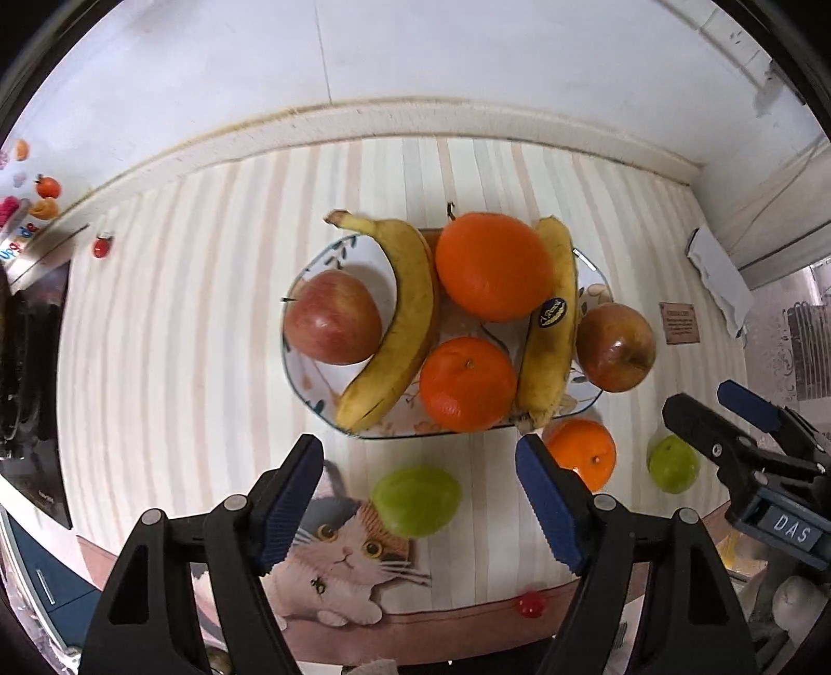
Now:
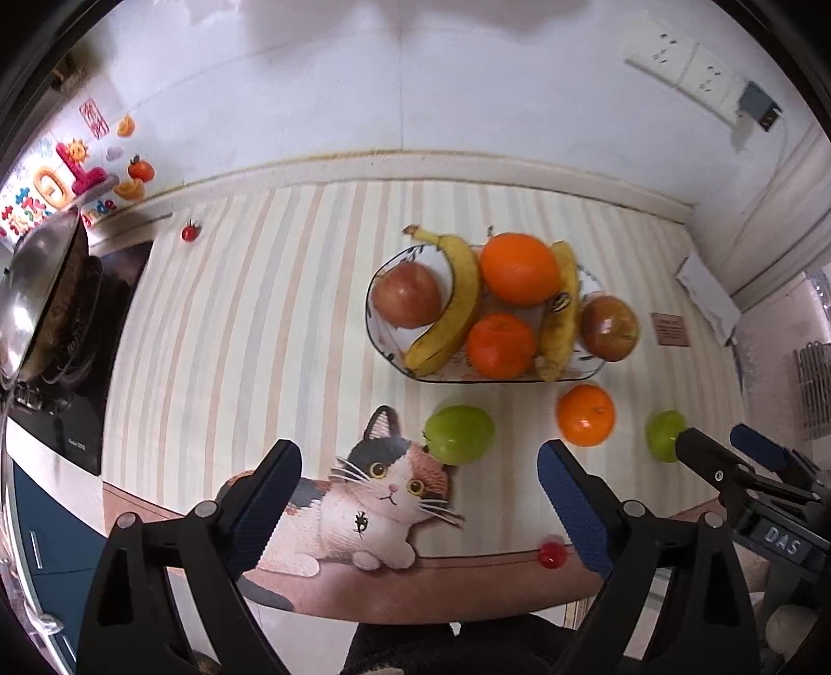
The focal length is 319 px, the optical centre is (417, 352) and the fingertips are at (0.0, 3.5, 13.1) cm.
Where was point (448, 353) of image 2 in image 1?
[395, 397]
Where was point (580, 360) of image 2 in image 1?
[574, 381]
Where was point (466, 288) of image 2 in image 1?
[415, 302]
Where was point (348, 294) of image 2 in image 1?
[267, 313]
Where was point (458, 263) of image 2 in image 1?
[404, 264]
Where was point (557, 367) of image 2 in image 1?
[545, 415]
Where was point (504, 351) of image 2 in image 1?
[470, 401]
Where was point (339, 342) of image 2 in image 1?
[261, 381]
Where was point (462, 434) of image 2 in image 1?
[421, 505]
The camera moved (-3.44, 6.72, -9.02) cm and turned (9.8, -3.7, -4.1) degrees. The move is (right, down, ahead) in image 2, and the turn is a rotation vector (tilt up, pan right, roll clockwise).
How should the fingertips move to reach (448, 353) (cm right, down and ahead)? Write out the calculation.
Same point in image 1: (395, 397)
Lens distortion: small
With the camera's turn undone = (395, 397) rotated by (-9.8, 3.7, 4.1) degrees = (410, 453)
Parallax in y = 453 - 353 = 100 px
Pixels from centre = 453 - 352 = 101 px
Depth = (focal length × move down - pixels from centre × move ahead) / parallax = (319 × 6.72 - 101 × (-9.02)) / 100 = (2143.68 - (-911.02)) / 100 = 3054.7 / 100 = 30.5 cm
Right of the camera = (x - centre x) × depth / focal length = (448 - 417) × 30.5 / 319 = 3.0 cm
Down from the camera = (y - centre y) × depth / focal length = (353 - 352) × 30.5 / 319 = 0.1 cm
Offset = (right, down, depth) - fingertips = (3.0, 0.1, 30.5) - (0.0, 3.5, 13.1) = (3.0, -3.4, 17.4) cm
Is that point where the fingertips would close? no
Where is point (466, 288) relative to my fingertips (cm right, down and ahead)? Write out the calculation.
Same point in image 1: (415, 302)
Lens distortion: small
With the camera's turn undone = (415, 302) rotated by (-9.8, 3.7, 4.1) degrees = (437, 358)
Parallax in y = 358 - 288 = 70 px
Pixels from centre = 358 - 352 = 6 px
Depth = (focal length × move down - pixels from centre × move ahead) / parallax = (319 × 6.72 - 6 × (-9.02)) / 70 = (2143.68 - (-54.12)) / 70 = 2197.8 / 70 = 31.4 cm
Right of the camera = (x - centre x) × depth / focal length = (466 - 417) × 31.4 / 319 = 4.8 cm
Down from the camera = (y - centre y) × depth / focal length = (288 - 352) × 31.4 / 319 = -6.3 cm
Offset = (right, down, depth) - fingertips = (4.8, -6.3, 31.4) - (0.0, 3.5, 13.1) = (4.8, -9.8, 18.3) cm
Is that point where the fingertips would close? no
